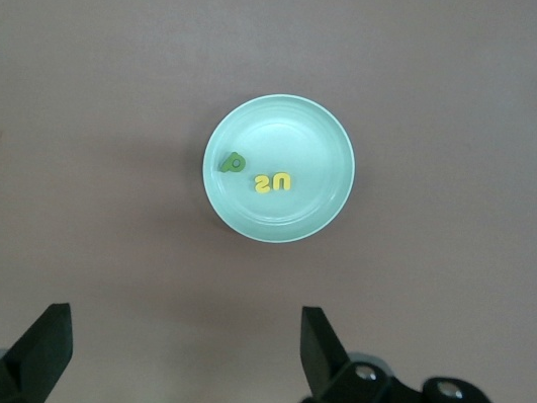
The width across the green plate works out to 0.197 metres.
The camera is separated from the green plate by 0.529 metres.
